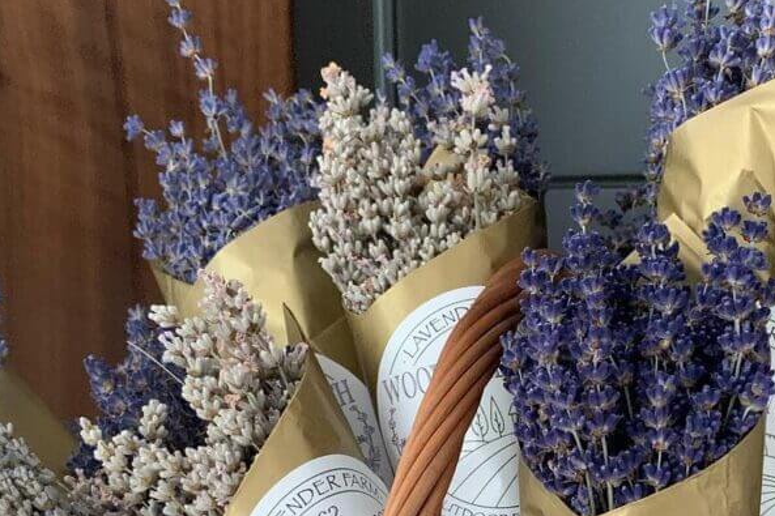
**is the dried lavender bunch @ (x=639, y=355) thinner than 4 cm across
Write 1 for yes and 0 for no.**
0

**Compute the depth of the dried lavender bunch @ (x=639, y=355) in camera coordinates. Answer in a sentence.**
The depth of the dried lavender bunch @ (x=639, y=355) is 0.512 m.

